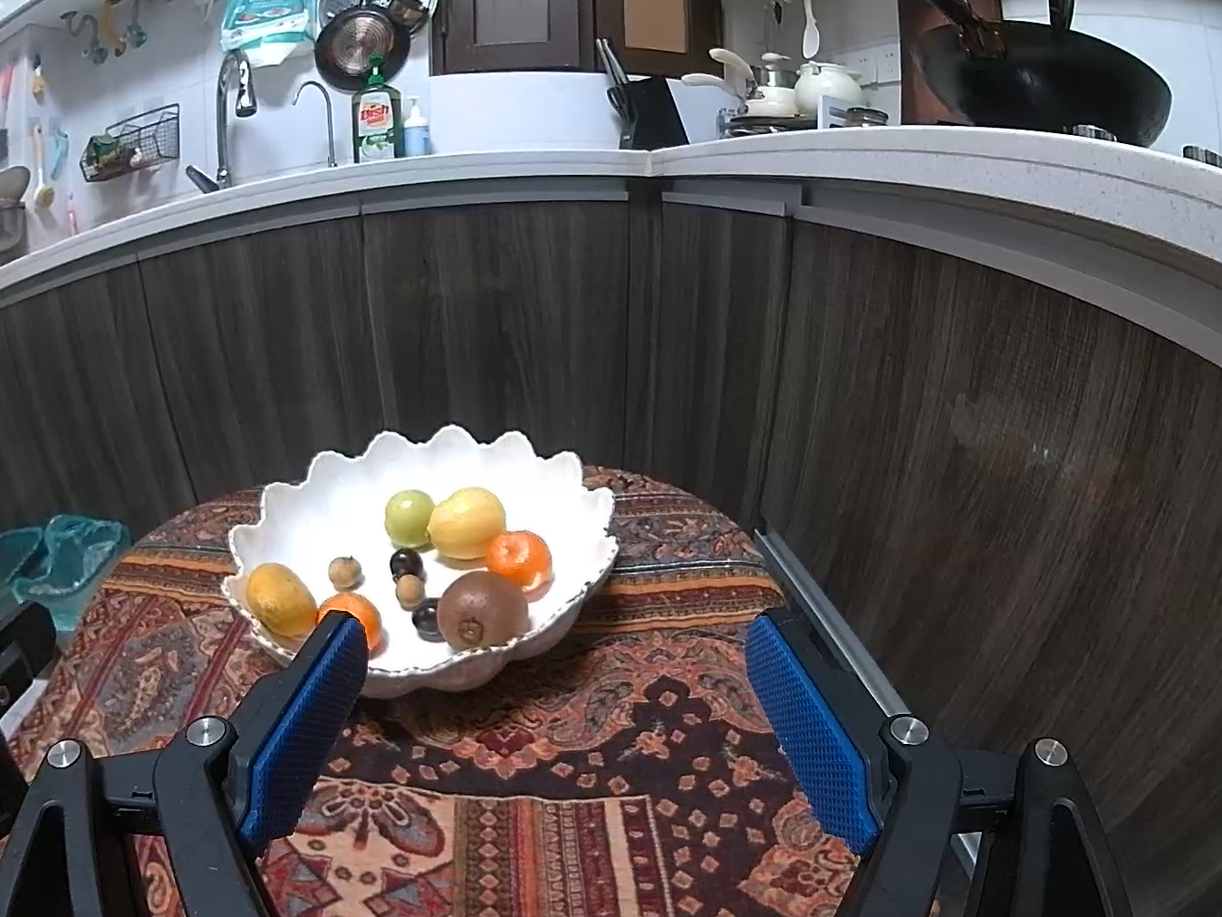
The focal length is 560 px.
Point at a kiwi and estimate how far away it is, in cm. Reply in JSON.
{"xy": [483, 608], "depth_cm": 32.4}
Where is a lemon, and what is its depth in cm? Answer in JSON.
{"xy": [466, 522], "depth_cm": 41.5}
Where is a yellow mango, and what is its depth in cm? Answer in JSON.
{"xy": [282, 599], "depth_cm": 31.1}
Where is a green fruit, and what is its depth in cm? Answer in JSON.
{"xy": [410, 516], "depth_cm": 43.5}
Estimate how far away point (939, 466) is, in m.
0.307
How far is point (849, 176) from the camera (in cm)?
32.4
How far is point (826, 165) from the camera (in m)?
0.346
